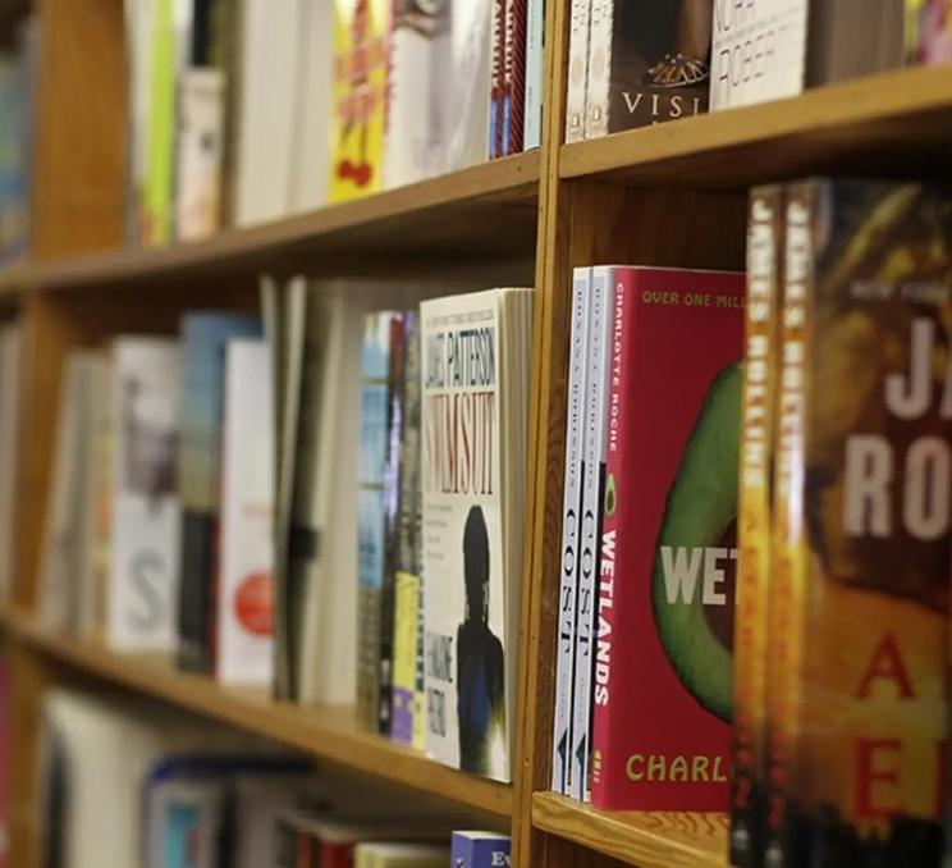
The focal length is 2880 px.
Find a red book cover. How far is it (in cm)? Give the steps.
Location: (668, 544)
Endpoints: (657, 809), (680, 272)
Size in the image = sqrt((680 - 657)^2 + (809 - 272)^2) = 537 px
Physical size: about 20.9 cm
Depth = focal length * physical size / size in the image = 2880 * 20.9 / 537 = 112.1 cm
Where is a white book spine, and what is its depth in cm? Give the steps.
Location: (589, 520)
Endpoints: (577, 796), (604, 266)
Size in the image = sqrt((604 - 577)^2 + (796 - 266)^2) = 531 px
Physical size: about 20.7 cm
Depth = focal length * physical size / size in the image = 2880 * 20.7 / 531 = 112.3 cm
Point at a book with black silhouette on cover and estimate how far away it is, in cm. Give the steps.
Location: (474, 520)
Endpoints: (470, 770), (477, 293)
Size in the image = sqrt((477 - 470)^2 + (770 - 293)^2) = 477 px
Physical size: about 20.0 cm
Depth = focal length * physical size / size in the image = 2880 * 20.0 / 477 = 120.8 cm
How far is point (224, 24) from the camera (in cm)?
158.4
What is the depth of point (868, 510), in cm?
99.7
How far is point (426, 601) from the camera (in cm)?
125.9
